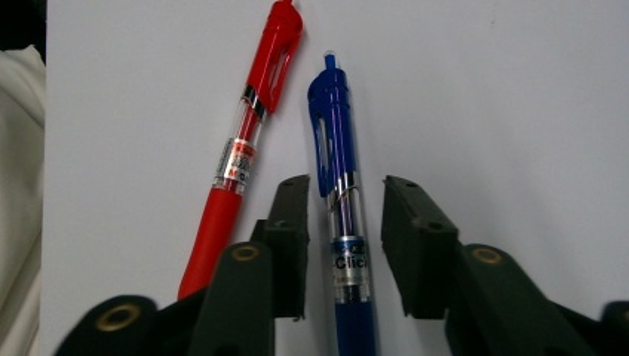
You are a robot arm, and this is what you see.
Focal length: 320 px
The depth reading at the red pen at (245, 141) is 12 cm.
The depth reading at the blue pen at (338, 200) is 11 cm.
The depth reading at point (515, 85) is 13 cm.
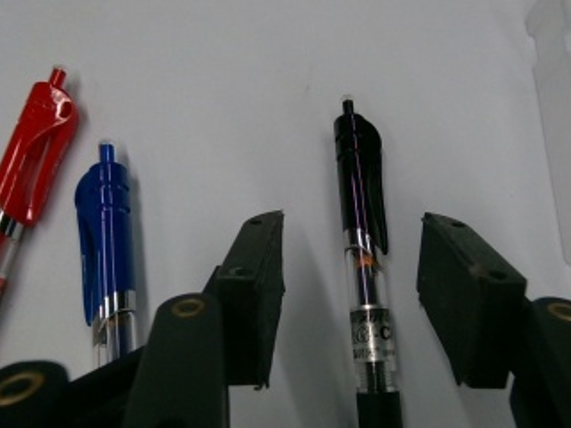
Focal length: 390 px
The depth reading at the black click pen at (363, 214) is 12 cm.
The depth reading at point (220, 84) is 15 cm.
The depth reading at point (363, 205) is 12 cm.
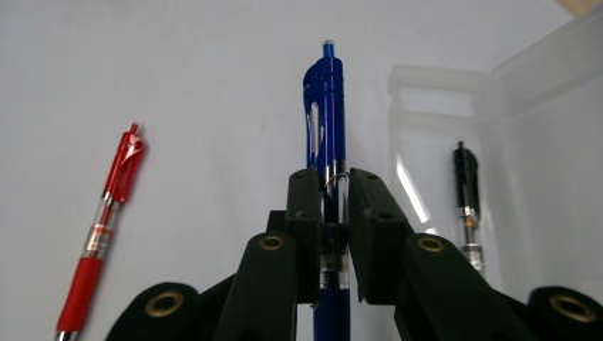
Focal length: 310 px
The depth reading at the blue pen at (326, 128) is 10 cm.
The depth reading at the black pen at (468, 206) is 19 cm.
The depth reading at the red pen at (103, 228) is 19 cm.
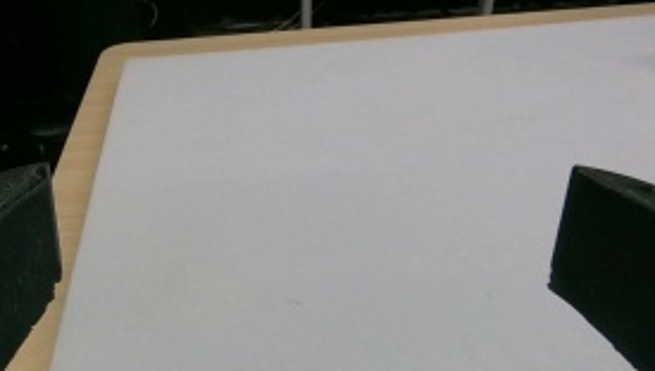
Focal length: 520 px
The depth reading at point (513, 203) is 28 cm.
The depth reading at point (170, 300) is 22 cm.
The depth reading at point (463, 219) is 27 cm.
